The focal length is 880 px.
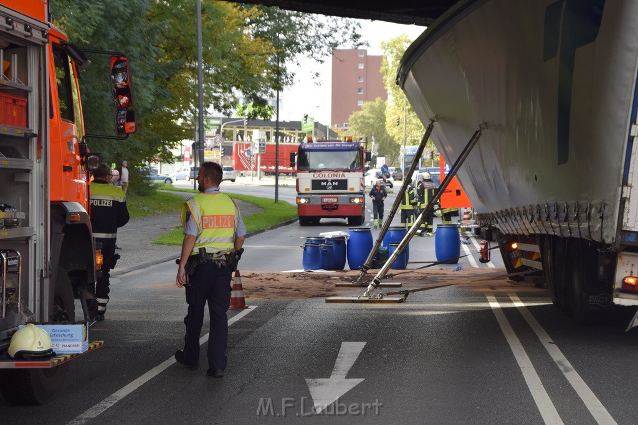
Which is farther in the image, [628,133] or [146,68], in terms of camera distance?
[146,68]

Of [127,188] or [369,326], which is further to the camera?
[127,188]

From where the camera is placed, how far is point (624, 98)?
253 inches

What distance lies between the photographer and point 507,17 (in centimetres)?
783

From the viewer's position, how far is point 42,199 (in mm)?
6152

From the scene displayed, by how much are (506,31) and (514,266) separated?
243 inches

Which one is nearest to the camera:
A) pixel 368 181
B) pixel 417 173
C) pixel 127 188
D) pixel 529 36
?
pixel 529 36

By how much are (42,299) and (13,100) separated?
1.40 meters

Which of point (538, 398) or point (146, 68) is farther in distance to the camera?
point (146, 68)

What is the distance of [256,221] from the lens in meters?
31.1

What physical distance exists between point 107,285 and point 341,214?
22.4 meters

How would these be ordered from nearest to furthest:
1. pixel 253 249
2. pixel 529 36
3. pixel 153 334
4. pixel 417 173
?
pixel 529 36 < pixel 153 334 < pixel 253 249 < pixel 417 173

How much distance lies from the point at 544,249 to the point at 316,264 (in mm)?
6089

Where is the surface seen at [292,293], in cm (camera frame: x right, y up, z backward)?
(-39, -120, -1301)

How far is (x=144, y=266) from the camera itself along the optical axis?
57.8 ft

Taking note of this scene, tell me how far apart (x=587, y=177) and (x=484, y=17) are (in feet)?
6.69

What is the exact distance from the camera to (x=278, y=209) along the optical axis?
39469 mm

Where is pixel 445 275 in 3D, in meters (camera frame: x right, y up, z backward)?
(2.11, -1.06, -14.62)

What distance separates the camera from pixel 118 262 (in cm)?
1783

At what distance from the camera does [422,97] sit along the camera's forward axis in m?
12.1

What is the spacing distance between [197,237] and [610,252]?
3.55 metres

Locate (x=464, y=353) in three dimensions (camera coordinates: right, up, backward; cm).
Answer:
(137, -133, -825)

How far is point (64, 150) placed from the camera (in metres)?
7.08
